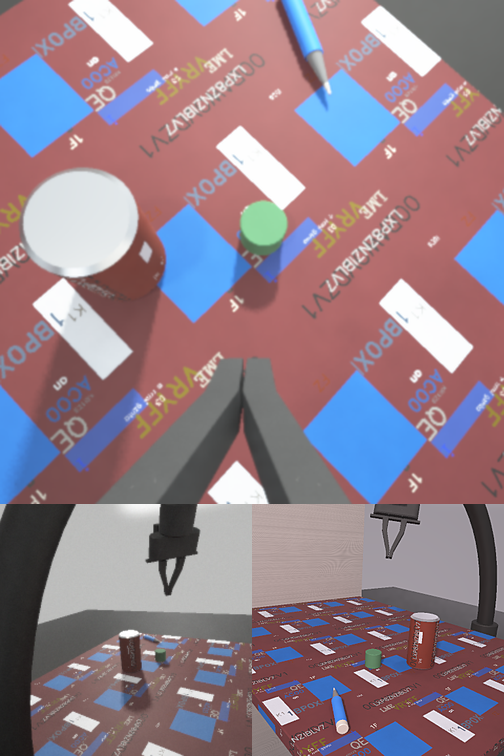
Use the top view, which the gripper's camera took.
Between the can at 92,234 and the marker at 304,29, the closer to the fingers is the can.
Measured along the approach axis, the fingertips are short of the cylinder at 262,228 by 231 mm.
